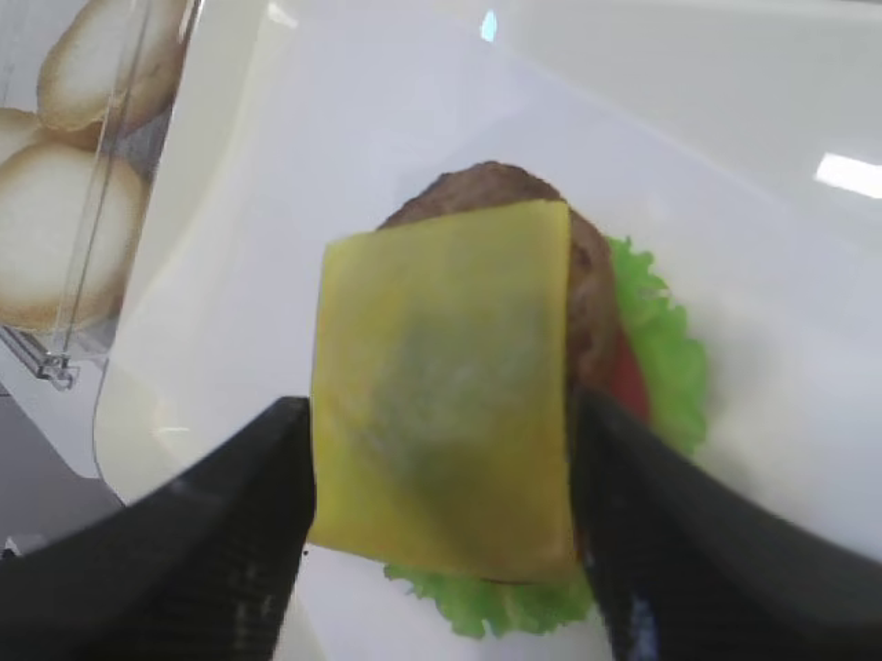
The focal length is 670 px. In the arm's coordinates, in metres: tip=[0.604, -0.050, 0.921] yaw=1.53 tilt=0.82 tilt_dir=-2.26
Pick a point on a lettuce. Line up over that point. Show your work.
Lettuce: pixel (675, 358)
Spot straight below the gripper: (542, 433)
Error right in the image ≈ 0.021 m
Error up in the image ≈ 0.017 m
Image right, in the arm's axes = (cos(yaw), sin(yaw)) = (cos(1.53), sin(1.53)) = (0.041, 0.999)
Image up, in the arm's axes = (-sin(yaw), cos(yaw)) = (-0.999, 0.041)
Move = error right * image right + error up * image up = 0.021 * (0.041, 0.999) + 0.017 * (-0.999, 0.041) = (-0.016, 0.022) m
Goal = tip + move = (0.604, -0.050) + (-0.016, 0.022) = (0.588, -0.028) m
Distance to move = sqrt((-0.016)^2 + 0.022^2) = 0.027 m
Lined up to begin with (within 0.02 m)? 0.027 >= 0.02, so no
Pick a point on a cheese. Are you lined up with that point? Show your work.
Cheese: pixel (441, 400)
Spot straight below the gripper: (542, 433)
Error right in the image ≈ -0.027 m
Error up in the image ≈ 0.006 m
Image right, in the arm's axes = (cos(yaw), sin(yaw)) = (cos(1.53), sin(1.53)) = (0.041, 0.999)
Image up, in the arm's axes = (-sin(yaw), cos(yaw)) = (-0.999, 0.041)
Move = error right * image right + error up * image up = -0.027 * (0.041, 0.999) + 0.006 * (-0.999, 0.041) = (-0.007, -0.027) m
Goal = tip + move = (0.604, -0.050) + (-0.007, -0.027) = (0.597, -0.077) m
Distance to move = sqrt((-0.007)^2 + (-0.027)^2) = 0.028 m
Lined up (within 0.02 m)? 0.028 >= 0.02, so no
